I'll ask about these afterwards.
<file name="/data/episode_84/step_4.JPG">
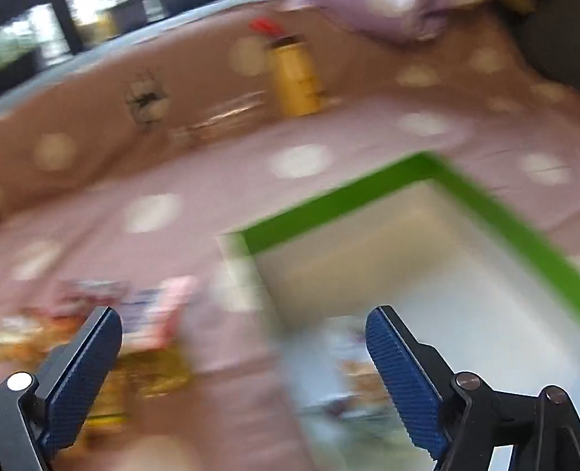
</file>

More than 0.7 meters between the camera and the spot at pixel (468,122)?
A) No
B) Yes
A

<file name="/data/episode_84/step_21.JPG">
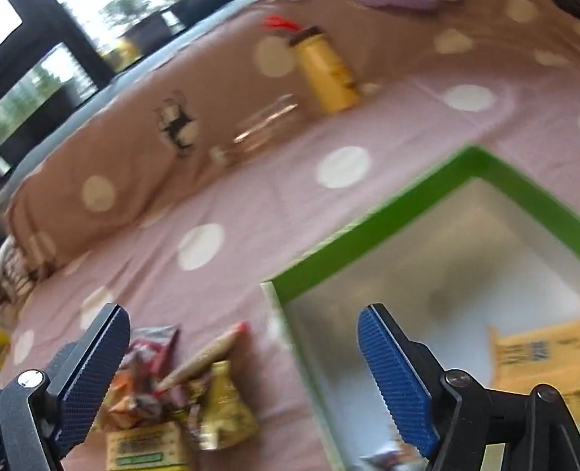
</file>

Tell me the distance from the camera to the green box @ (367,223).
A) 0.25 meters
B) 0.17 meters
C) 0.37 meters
A

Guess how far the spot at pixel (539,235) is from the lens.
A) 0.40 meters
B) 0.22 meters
B

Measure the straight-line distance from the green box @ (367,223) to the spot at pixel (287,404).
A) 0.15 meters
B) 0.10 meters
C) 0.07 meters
A

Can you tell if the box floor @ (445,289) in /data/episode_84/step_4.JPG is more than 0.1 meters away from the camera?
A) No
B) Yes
B

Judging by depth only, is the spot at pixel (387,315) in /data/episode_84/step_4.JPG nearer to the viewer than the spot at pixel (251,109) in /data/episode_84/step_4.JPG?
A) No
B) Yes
B

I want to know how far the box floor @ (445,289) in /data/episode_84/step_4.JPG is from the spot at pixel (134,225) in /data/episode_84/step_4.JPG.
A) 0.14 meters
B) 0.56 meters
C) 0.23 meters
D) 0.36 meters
D

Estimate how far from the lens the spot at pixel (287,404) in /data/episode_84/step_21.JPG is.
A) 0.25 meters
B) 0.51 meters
A

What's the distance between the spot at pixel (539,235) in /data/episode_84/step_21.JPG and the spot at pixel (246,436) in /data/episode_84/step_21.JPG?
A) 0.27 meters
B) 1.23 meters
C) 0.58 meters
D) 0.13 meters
A

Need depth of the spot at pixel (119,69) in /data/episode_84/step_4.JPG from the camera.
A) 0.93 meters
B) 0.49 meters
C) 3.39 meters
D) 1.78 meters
B

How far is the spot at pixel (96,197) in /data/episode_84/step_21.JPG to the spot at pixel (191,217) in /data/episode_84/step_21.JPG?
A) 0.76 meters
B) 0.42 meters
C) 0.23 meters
C

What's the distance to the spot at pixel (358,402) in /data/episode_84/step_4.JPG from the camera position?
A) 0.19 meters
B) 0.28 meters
A

